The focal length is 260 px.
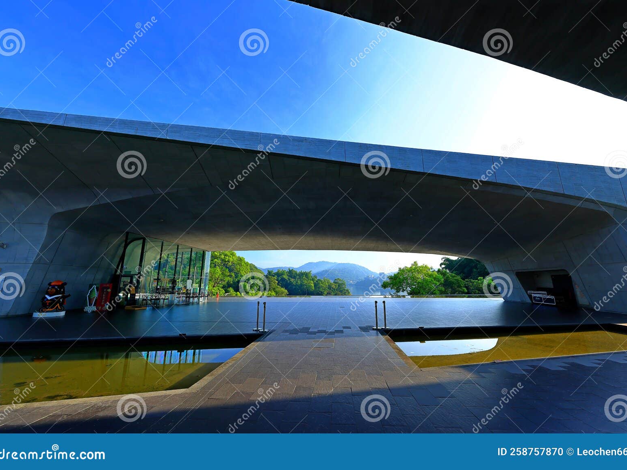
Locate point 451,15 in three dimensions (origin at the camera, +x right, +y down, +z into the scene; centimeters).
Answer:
(154, -246, 287)

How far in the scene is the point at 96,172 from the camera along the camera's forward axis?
1039cm

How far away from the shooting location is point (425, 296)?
30.5 meters

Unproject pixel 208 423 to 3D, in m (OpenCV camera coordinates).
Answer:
(-1.19, 2.12, 2.92)

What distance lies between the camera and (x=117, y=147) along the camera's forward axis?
895cm

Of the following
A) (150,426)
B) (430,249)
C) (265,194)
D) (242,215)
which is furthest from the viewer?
(430,249)

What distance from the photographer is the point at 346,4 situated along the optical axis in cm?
287

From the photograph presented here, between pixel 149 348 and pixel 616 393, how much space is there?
9.90 meters

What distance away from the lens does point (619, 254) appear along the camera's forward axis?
12.4 metres

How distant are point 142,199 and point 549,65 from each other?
14122 mm

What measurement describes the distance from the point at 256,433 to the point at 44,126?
10.8m

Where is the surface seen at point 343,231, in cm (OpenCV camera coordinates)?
(224, -24, 1883)

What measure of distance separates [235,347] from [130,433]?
16.7 feet

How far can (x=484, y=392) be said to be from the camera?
3.79 m

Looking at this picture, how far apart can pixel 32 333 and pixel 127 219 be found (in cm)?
751

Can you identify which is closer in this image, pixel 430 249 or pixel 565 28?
pixel 565 28

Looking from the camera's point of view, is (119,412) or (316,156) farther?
(316,156)

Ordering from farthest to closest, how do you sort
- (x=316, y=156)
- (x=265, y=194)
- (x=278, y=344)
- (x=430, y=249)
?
(x=430, y=249) > (x=265, y=194) > (x=316, y=156) > (x=278, y=344)

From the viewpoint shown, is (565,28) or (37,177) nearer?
(565,28)

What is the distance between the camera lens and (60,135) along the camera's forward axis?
8448 millimetres

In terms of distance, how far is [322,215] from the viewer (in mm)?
15130

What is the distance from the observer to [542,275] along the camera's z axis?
21.0 meters

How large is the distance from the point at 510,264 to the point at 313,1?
85.3ft
